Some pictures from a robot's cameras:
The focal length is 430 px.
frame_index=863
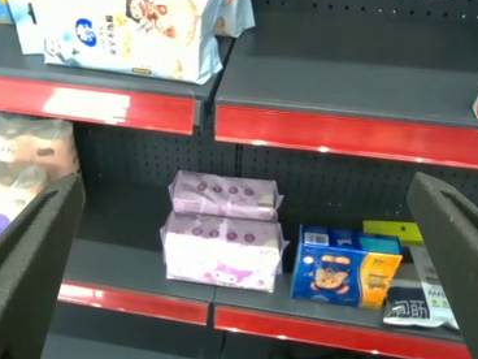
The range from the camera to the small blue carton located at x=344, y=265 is 695mm.
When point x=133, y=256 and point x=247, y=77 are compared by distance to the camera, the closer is point x=247, y=77.
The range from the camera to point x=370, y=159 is 855mm.
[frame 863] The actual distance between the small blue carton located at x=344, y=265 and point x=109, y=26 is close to 494mm.
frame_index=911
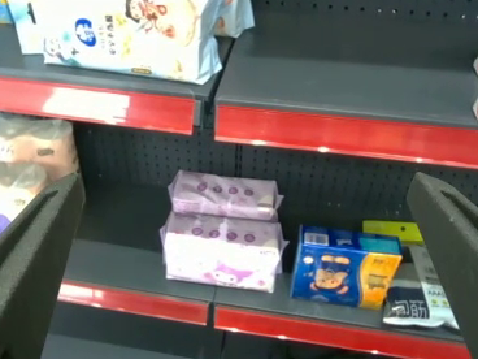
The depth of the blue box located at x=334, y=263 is 693mm.
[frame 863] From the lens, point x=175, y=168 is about 921mm away.
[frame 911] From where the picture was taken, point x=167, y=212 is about 894mm away.
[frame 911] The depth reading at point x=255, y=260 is 721mm.
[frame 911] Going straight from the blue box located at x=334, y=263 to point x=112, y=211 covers 467mm.
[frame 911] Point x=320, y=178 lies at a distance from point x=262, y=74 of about 411mm.
